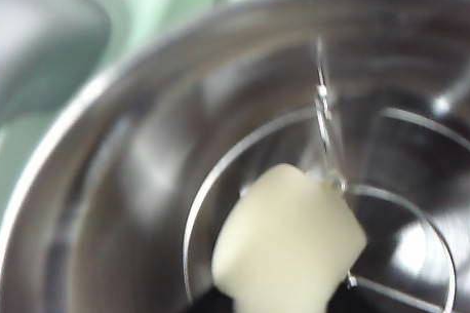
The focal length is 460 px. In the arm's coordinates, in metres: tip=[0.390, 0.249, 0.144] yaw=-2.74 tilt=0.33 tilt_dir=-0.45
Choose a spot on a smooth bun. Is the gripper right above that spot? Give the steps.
Smooth bun: at (284, 273)
Where the gripper would land: (280, 286)
Gap right in the image ≈ 0.005 m
Gap up in the image ≈ 0.011 m
Image right, in the arm's axes = (cos(yaw), sin(yaw)) = (cos(-2.74), sin(-2.74)) = (-0.920, -0.391)
Image up, in the arm's axes = (-sin(yaw), cos(yaw)) = (0.391, -0.920)
Move = gap right × image right + gap up × image up = 0.005 × (-0.920, -0.391) + 0.011 × (0.391, -0.920) = (0.000, -0.012) m
New position = tip + move = (0.390, 0.249) + (0.000, -0.012) = (0.390, 0.237) m
Length of the move = √(0.000² + (-0.012)²) = 0.012 m
Lined up (within 0.02 m)? 0.012 < 0.02, so yes
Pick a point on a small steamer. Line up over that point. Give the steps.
Small steamer: at (75, 269)
Where the gripper would land: (280, 286)
Gap right in the image ≈ -0.051 m
Gap up in the image ≈ 0.004 m
Image right, in the arm's axes = (cos(yaw), sin(yaw)) = (cos(-2.74), sin(-2.74)) = (-0.920, -0.391)
Image up, in the arm's axes = (-sin(yaw), cos(yaw)) = (0.391, -0.920)
Move = gap right × image right + gap up × image up = -0.051 × (-0.920, -0.391) + 0.004 × (0.391, -0.920) = (0.048, 0.016) m
New position = tip + move = (0.390, 0.249) + (0.048, 0.016) = (0.438, 0.265) m
Length of the move = √(0.048² + 0.016²) = 0.051 m
Lined up before the move (within 0.02 m)? 0.051 ≥ 0.02, so no
